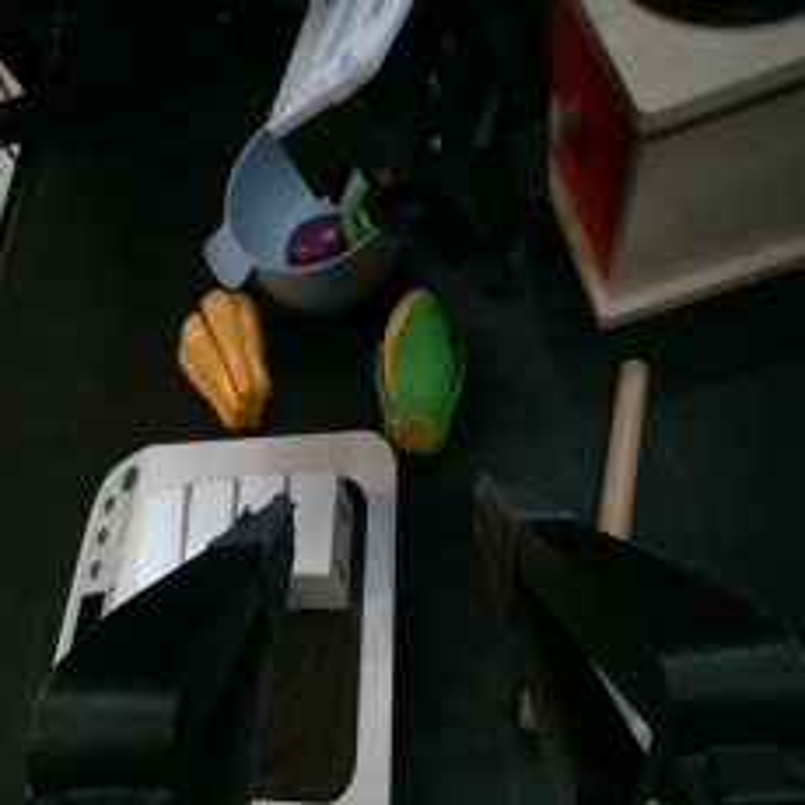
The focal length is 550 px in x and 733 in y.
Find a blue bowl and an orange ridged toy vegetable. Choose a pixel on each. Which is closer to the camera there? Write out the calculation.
Blue bowl: at (288, 208), depth ~ 32.9 cm
Orange ridged toy vegetable: at (225, 362), depth ~ 28.1 cm
Depths: 28.1 < 32.9
Closer to the camera: orange ridged toy vegetable
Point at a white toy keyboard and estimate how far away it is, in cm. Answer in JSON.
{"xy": [320, 544], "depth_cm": 20.5}
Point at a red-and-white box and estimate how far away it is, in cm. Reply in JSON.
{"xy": [701, 145], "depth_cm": 20.3}
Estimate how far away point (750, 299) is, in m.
0.26
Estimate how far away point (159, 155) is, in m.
0.41
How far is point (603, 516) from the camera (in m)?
0.23
